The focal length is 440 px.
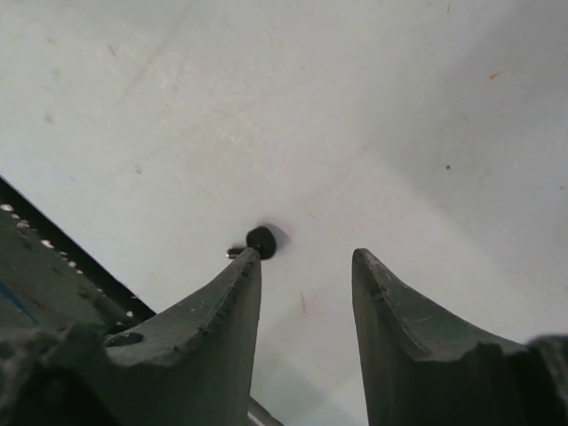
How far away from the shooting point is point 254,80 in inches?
8.23

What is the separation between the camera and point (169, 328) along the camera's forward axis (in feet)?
0.270

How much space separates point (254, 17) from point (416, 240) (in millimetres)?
133

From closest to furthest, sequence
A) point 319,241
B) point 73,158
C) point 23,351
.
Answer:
point 23,351 < point 319,241 < point 73,158

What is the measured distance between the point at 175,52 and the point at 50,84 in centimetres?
7.8

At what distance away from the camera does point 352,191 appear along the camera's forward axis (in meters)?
0.216

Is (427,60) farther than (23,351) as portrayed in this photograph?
Yes

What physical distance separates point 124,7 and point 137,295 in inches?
6.53

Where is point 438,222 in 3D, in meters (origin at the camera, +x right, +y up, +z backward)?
(0.076, -0.005, -0.210)

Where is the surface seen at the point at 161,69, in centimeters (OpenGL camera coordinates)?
(-6.1, 7.2, -22.0)

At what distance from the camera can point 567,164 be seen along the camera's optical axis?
0.185 meters

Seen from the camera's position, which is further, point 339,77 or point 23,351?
point 339,77

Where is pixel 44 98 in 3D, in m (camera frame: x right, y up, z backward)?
(-0.132, 0.063, -0.244)

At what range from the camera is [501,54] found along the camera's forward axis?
177mm

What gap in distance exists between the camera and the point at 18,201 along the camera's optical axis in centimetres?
27.6

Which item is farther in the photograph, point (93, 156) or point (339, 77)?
point (93, 156)

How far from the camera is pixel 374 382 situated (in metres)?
0.095

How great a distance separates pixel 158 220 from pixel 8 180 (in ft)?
0.332

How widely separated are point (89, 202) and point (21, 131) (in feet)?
0.181

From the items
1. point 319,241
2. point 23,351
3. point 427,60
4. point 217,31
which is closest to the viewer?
point 23,351

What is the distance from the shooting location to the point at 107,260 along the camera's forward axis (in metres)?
0.275

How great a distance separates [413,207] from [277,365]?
0.431 feet

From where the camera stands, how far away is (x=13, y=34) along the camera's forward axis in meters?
0.235
